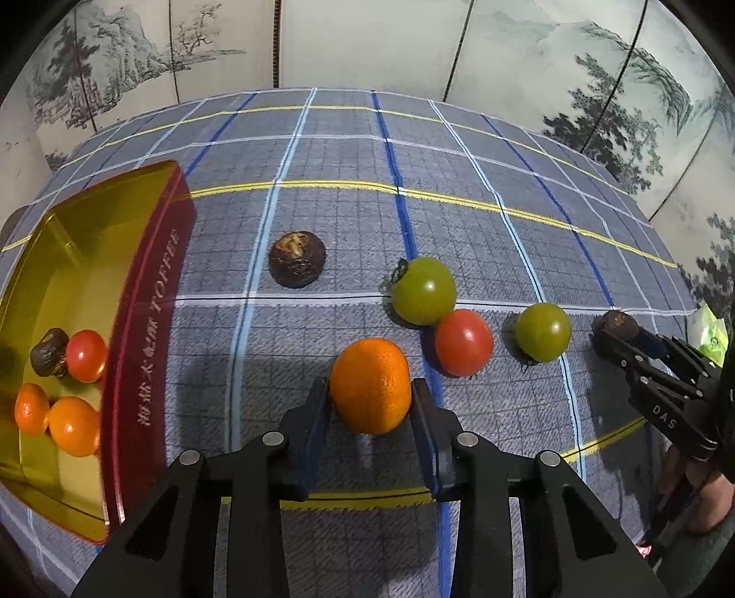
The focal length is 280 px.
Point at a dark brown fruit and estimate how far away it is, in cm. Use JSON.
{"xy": [297, 256], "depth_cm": 15.2}
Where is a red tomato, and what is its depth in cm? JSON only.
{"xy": [463, 337], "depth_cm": 13.0}
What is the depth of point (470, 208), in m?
0.23
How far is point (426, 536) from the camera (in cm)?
10.3
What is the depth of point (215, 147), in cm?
24.7
